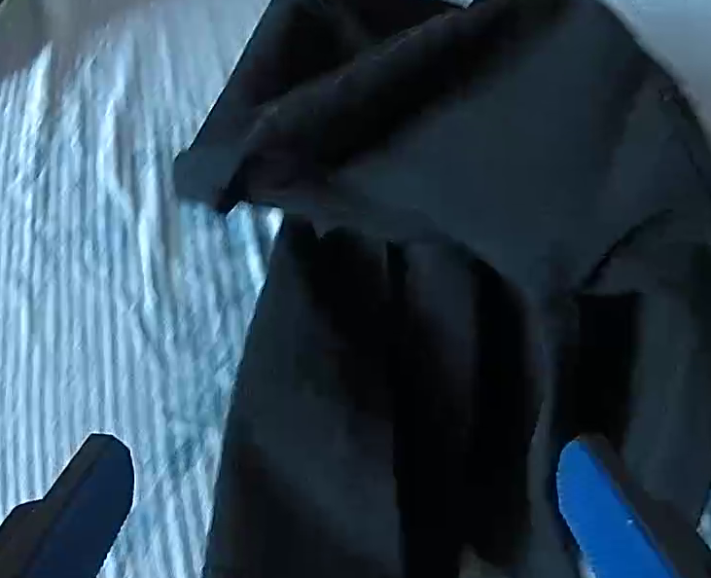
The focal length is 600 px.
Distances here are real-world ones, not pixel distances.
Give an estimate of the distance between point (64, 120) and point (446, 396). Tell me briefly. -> Around 33.3 centimetres, point to point.
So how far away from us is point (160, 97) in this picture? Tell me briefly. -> Depth: 40.0 centimetres.
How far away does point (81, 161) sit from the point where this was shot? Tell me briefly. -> Roughly 37.7 centimetres from the viewpoint.
